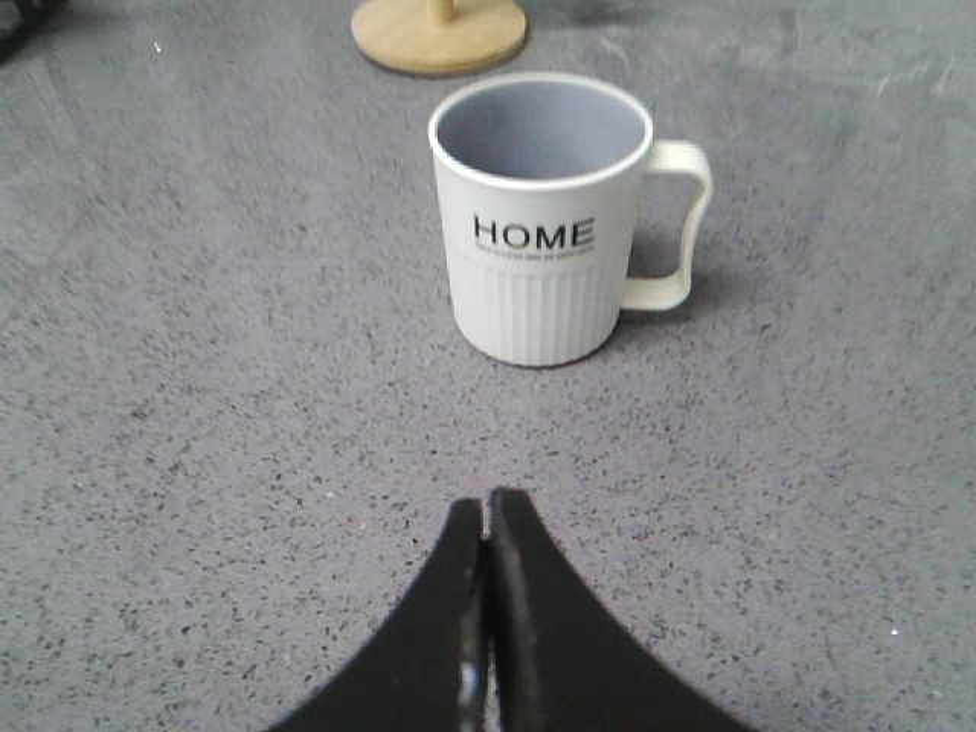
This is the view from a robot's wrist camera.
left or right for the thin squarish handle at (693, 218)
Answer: Confirmed: right.
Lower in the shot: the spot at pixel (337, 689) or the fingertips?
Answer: In the shot, the spot at pixel (337, 689) appears lower than the fingertips.
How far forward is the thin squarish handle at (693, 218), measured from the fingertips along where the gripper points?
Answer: About 197 mm, forward only.
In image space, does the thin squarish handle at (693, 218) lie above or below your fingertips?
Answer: In the frame, the thin squarish handle at (693, 218) is above the fingertips.
